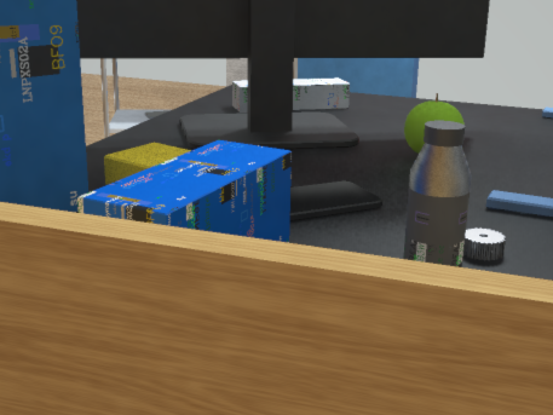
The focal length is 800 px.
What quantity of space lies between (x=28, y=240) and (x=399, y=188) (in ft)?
1.86

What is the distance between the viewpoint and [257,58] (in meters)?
1.00

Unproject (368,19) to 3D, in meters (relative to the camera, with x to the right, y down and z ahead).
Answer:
(0.121, -0.246, 1.042)

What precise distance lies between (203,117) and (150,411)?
0.79 m

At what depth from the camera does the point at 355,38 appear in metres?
1.05

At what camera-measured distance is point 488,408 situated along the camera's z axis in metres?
0.29

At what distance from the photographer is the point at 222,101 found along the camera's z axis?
4.159ft

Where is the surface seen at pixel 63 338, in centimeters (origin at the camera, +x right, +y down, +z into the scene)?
(-9.1, 5.6, 34.5)

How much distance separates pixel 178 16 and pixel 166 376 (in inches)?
28.85

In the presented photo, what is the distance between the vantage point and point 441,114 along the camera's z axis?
935 mm

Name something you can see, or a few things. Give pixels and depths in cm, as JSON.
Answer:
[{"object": "bottle", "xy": [438, 197], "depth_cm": 58.8}, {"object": "monitor", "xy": [270, 4], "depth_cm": 98.5}, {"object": "gear", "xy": [484, 245], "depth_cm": 65.9}]

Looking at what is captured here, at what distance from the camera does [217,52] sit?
3.338 ft

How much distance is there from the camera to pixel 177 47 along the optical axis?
1006 millimetres

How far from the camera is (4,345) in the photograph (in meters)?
0.36

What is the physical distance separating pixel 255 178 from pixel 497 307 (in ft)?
0.96
